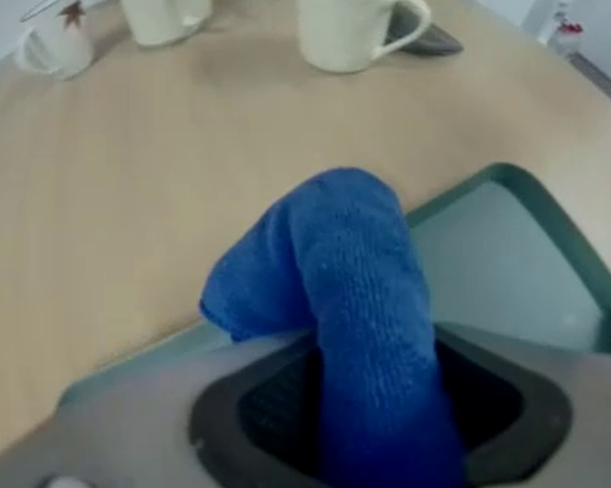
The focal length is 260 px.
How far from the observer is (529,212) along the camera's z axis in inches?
5.74

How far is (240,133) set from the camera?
0.593 ft

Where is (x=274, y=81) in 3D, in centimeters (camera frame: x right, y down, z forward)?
(-3.3, -14.1, 20.2)

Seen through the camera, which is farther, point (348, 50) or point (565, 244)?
point (348, 50)

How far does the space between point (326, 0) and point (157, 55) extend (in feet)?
0.65

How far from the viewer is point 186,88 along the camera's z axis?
203 millimetres

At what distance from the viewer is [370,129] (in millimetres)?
179

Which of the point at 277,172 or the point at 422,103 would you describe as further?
the point at 422,103

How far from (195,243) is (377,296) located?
4.42 inches

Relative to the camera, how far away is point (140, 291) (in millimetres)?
143

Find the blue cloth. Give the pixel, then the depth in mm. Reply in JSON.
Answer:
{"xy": [338, 260], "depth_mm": 94}

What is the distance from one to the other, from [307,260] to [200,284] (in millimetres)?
74

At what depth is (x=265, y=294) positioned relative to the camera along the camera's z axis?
12.3cm

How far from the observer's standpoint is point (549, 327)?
11.9cm

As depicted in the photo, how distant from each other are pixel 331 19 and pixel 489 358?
238 mm

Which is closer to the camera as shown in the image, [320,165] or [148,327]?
[148,327]

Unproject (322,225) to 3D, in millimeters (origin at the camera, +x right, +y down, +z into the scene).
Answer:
(6, -7, 99)

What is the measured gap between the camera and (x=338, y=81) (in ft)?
0.66
